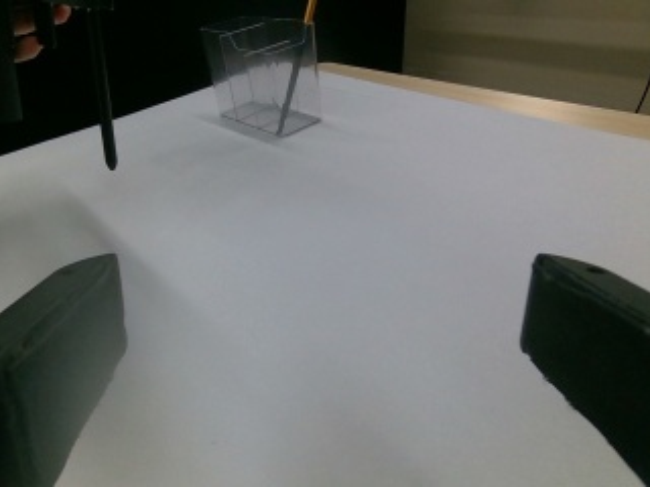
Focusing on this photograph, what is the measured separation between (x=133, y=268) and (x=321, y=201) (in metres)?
0.15

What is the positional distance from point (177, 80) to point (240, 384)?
0.94 metres

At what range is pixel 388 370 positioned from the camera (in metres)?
0.22

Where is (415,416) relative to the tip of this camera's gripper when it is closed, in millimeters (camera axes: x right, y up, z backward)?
(41, -69, -83)

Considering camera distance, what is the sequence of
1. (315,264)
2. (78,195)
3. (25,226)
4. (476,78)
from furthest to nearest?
1. (476,78)
2. (78,195)
3. (25,226)
4. (315,264)

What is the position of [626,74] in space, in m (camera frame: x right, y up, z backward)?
(0.831, 0.471, -1.298)

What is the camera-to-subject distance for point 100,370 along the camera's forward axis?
0.07 metres

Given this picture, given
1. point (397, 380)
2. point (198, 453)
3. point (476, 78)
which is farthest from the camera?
point (476, 78)

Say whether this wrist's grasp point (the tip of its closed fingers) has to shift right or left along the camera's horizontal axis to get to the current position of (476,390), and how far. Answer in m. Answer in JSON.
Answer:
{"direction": "right", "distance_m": 0.069}

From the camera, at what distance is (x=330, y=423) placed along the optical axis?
0.20 metres

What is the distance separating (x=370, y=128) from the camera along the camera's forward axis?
1.481 ft

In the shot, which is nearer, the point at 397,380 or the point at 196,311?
the point at 397,380

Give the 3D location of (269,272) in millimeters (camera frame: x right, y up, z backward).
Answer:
(-37, -19, -284)

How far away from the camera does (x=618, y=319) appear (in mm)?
70

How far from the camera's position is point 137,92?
943mm

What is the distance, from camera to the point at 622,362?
2.76 inches

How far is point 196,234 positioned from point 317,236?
9.4cm

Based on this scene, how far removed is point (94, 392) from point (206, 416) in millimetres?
143

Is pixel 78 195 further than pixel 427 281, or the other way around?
pixel 78 195

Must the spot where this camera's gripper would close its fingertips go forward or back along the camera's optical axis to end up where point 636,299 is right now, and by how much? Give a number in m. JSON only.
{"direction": "back", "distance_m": 0.041}

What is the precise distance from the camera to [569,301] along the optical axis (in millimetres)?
79

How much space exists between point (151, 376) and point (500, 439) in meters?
0.17

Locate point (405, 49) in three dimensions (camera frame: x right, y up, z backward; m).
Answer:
(0.296, 0.726, -1.680)

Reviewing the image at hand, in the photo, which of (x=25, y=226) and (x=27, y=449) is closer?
(x=27, y=449)

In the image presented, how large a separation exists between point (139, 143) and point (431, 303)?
1.296 ft

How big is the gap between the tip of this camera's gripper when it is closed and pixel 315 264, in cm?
17.4

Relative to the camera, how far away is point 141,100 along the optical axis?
0.96m
